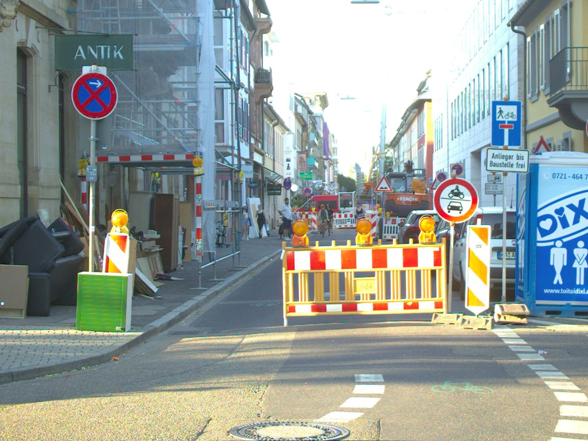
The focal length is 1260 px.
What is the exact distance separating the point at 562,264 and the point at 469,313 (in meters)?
1.57

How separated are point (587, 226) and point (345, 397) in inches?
324

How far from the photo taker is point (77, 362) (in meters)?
12.3

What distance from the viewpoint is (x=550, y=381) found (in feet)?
36.9

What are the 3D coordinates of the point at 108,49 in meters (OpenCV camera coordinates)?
(-3.08, -2.82, 20.90)

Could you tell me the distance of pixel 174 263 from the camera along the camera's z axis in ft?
92.0

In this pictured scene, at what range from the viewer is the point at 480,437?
8296mm

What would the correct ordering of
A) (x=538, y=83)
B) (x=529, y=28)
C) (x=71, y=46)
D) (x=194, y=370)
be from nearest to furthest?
(x=194, y=370) < (x=71, y=46) < (x=538, y=83) < (x=529, y=28)

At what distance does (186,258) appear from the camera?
94.2 feet

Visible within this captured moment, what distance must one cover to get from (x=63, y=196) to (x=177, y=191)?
509 inches

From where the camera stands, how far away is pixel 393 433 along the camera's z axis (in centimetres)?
845

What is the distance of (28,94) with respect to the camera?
18.9 meters

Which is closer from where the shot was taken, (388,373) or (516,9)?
(388,373)

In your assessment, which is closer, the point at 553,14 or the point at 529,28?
the point at 553,14

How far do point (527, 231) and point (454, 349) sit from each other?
16.0 feet

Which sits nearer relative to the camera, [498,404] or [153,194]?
[498,404]

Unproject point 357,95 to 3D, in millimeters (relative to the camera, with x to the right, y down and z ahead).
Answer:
(3438, -6721, 68039)

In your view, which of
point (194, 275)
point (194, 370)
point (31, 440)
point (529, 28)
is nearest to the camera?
point (31, 440)

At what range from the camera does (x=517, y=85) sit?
165 feet

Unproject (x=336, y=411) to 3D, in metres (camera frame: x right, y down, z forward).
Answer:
(0.32, 1.42, 9.43)

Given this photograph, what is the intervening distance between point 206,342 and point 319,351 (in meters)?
1.83

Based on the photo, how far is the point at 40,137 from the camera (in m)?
20.1

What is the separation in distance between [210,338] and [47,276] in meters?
2.98
